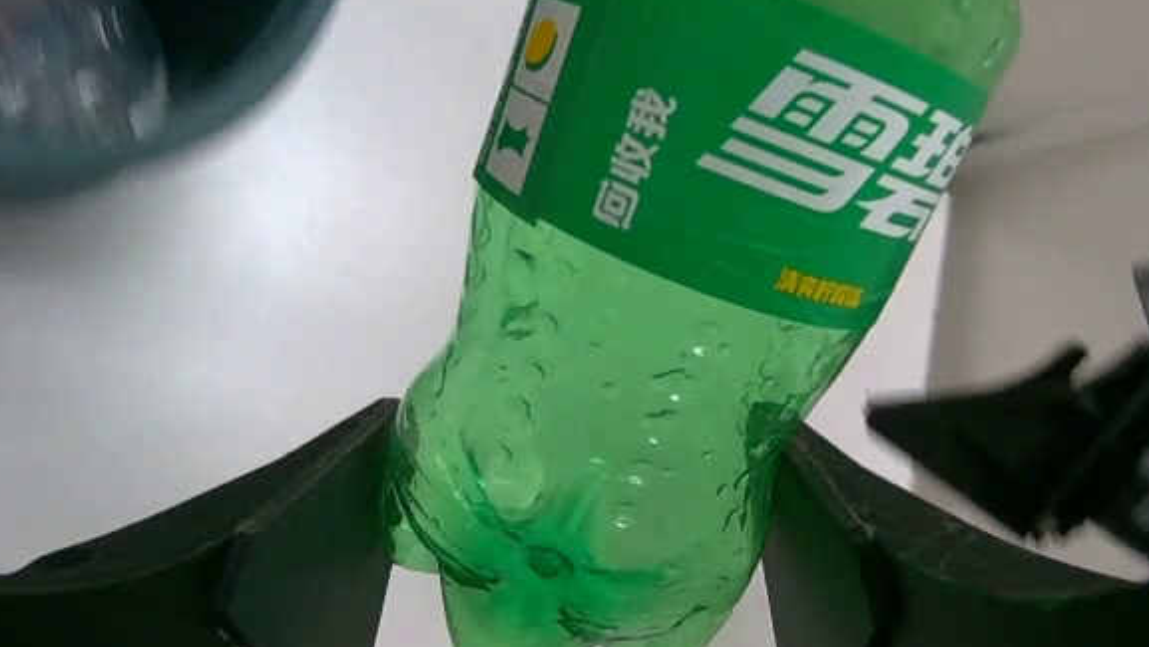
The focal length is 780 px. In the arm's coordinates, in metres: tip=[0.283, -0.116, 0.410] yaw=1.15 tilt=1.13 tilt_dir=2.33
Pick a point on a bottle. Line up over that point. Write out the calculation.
Bottle: pixel (769, 40)
Where the gripper would land: (182, 415)
Gap right in the picture: about -0.030 m (as if seen from straight overhead; perspective puts the point's pixel right of the landing spot)
Gap up in the picture: about 0.038 m
Picture right, in the arm's axes = (cos(yaw), sin(yaw)) = (cos(1.15), sin(1.15)) = (0.408, 0.913)
Picture up, in the arm's axes = (-sin(yaw), cos(yaw)) = (-0.913, 0.408)
Move = gap right * picture right + gap up * picture up = -0.030 * (0.408, 0.913) + 0.038 * (-0.913, 0.408) = (-0.047, -0.012) m
Target = tip + move = (0.283, -0.116) + (-0.047, -0.012) = (0.236, -0.128) m
Length of the move = sqrt((-0.047)^2 + (-0.012)^2) = 0.049 m
Lined up to begin with (within 0.02 m)? 0.049 >= 0.02, so no
